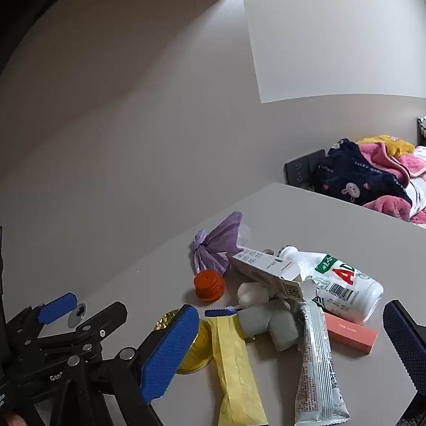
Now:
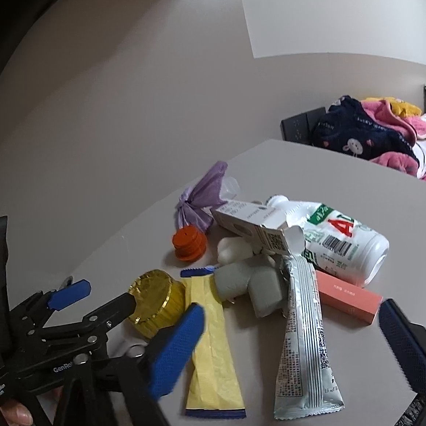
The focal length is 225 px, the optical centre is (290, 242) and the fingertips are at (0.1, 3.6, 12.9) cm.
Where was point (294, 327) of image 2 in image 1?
[309, 358]
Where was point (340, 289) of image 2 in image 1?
[344, 327]
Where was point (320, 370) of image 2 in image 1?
[331, 390]
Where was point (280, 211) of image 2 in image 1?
[295, 264]
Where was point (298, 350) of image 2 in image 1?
[314, 375]
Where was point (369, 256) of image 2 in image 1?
[367, 300]
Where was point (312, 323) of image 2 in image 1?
[323, 354]
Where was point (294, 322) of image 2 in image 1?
[309, 354]
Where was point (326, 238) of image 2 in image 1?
[332, 286]
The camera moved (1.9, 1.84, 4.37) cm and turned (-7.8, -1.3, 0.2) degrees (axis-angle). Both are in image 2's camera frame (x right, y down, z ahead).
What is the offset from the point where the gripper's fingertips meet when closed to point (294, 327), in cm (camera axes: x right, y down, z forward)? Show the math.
Same point in image 1: (309, 358)
Lens distortion: too large to triangulate
Estimated depth ≈ 14.9 cm
Right of the camera ≈ 0.2 cm
Down from the camera ≈ 5.9 cm
From the fingertips = (right, down, depth) − fingertips = (0.2, 5.9, 14.9) − (0.1, 3.6, 12.9) = (0.1, 2.3, 2.0) cm
Would closing now pinch that exact spot? no
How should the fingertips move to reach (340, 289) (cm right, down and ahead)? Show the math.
Same point in image 1: (344, 327)
Lens distortion: small
With the camera's turn undone = (344, 327) rotated by (7.8, 1.3, -0.2) degrees = (347, 294)
Disparity in x = 347 − 340 = 7 px, too small to triangulate
Estimated depth ≈ 18.1 cm
Right of the camera = (x − centre x) × depth / focal length = (340 − 290) × 18.1 / 225 = 4.0 cm
Down from the camera = (y − centre y) × depth / focal length = (289 − 242) × 18.1 / 225 = 3.8 cm
From the fingertips = (right, down, depth) − fingertips = (4.0, 3.8, 18.1) − (0.1, 3.6, 12.9) = (3.9, 0.2, 5.2) cm
Would closing now pinch that exact spot? no
